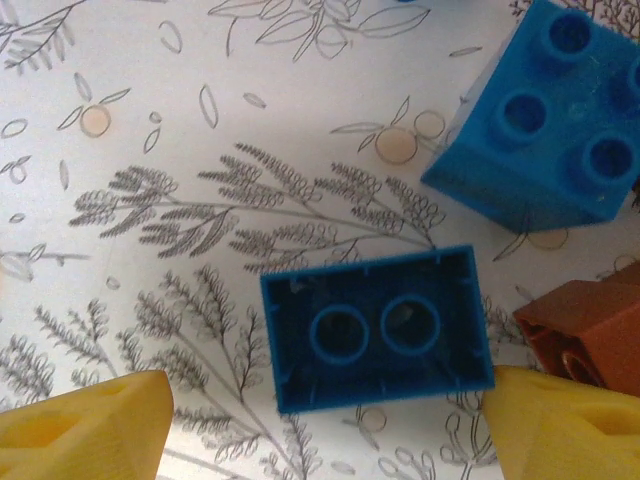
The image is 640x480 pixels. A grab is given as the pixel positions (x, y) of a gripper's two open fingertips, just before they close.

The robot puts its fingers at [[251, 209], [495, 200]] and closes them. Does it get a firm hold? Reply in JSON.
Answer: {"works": false, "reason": "slips"}

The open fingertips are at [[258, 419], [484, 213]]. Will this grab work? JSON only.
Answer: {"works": false, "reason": "blocked"}

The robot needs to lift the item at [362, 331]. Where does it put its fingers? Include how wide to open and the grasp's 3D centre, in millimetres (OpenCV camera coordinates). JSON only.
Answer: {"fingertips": [[354, 217], [385, 422]], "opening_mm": 54, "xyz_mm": [12, 21, 103]}

